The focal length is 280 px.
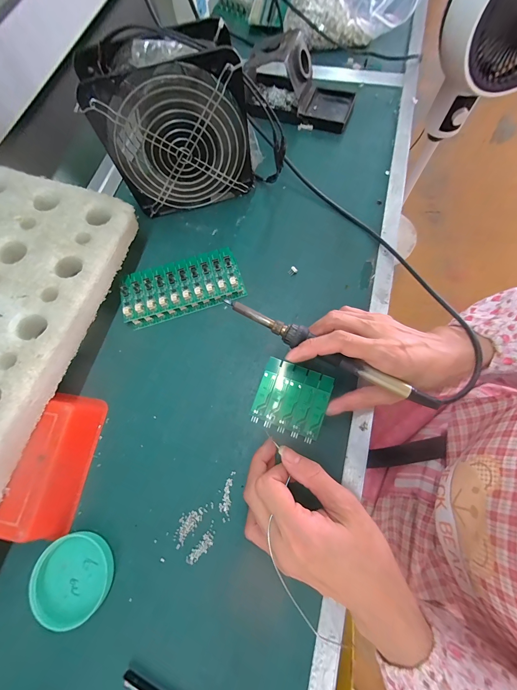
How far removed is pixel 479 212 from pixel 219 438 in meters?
1.629

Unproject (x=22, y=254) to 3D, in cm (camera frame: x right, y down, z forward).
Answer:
(-24.0, -9.2, 28.0)

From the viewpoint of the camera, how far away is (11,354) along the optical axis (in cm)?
24.3

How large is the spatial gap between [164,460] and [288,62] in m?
0.510

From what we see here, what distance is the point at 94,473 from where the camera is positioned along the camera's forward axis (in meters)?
0.272

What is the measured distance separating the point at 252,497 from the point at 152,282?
0.252 metres

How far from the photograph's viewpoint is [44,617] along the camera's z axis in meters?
0.229

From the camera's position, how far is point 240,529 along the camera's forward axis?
24.8 cm

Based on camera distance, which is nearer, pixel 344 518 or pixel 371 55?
pixel 344 518

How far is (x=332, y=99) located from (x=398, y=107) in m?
0.099

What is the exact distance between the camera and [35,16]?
1.418 feet

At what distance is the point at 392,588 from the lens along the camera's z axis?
18.2 centimetres

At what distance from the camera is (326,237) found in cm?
34.7

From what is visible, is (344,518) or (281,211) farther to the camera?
(281,211)

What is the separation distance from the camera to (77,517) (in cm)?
25.9

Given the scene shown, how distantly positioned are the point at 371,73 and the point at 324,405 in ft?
1.770

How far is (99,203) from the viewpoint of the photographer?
30.7cm

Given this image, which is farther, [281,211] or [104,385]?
[281,211]

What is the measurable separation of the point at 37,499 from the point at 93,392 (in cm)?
10.2

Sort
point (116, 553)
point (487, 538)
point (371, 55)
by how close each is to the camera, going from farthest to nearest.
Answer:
point (371, 55)
point (116, 553)
point (487, 538)

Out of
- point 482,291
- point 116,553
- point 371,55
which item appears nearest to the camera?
point 116,553

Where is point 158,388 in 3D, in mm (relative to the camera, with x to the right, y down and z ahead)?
(-107, 47, 296)

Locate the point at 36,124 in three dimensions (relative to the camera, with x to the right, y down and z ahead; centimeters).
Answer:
(-34.4, -34.1, 42.6)
